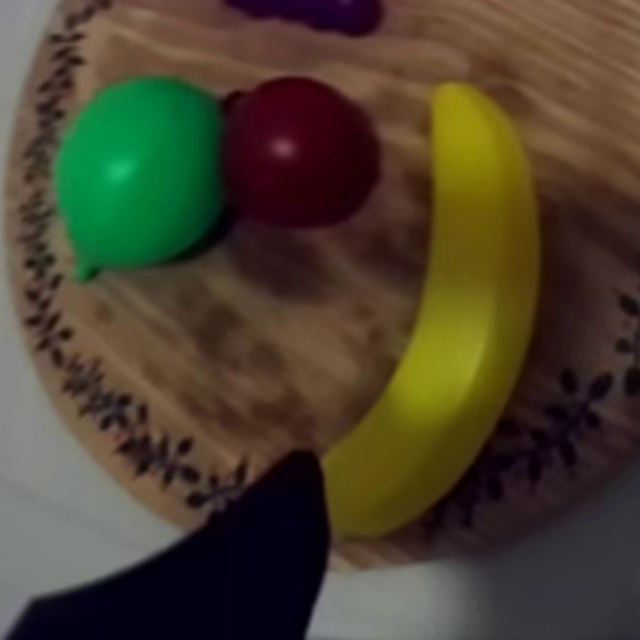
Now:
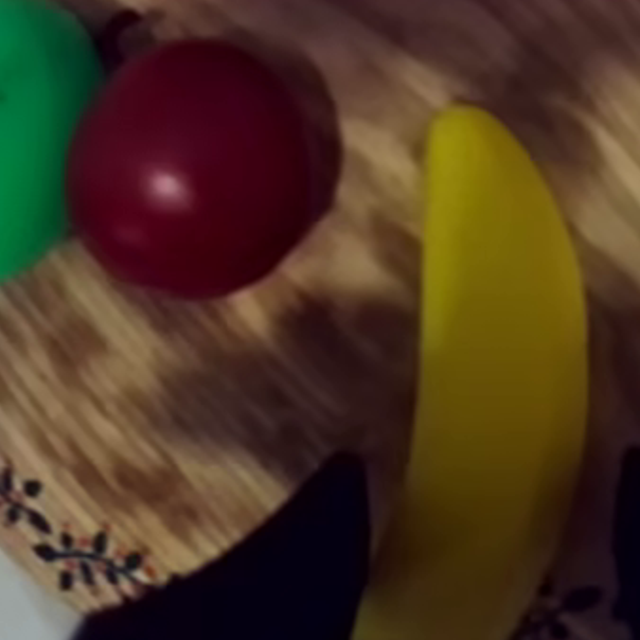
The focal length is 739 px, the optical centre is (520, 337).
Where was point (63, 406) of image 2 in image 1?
[207, 374]
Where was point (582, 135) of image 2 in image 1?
[516, 95]
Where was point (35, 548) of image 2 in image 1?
[186, 499]
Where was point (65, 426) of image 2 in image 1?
[209, 388]
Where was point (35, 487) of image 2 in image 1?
[187, 445]
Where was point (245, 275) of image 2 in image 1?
[333, 196]
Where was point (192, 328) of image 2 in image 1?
[301, 285]
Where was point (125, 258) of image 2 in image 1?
[261, 185]
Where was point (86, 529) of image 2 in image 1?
[229, 465]
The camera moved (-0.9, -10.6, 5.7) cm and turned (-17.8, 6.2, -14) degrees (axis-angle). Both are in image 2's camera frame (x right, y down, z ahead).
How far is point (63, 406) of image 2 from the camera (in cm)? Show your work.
In image 1: (207, 374)
Lens distortion: too large to triangulate
Depth by eye ~ 16.1 cm
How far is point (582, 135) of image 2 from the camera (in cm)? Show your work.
In image 1: (516, 95)
Lens distortion: too large to triangulate
Depth by eye ~ 13.6 cm
